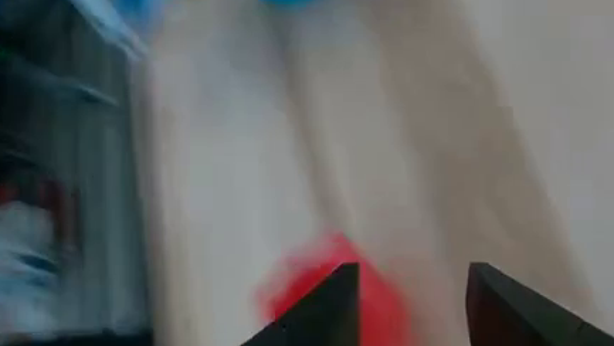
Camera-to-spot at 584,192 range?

Approx. 15.2 cm.

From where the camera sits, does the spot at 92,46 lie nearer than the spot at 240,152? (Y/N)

N.

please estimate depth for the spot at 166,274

Approx. 29.4 cm.

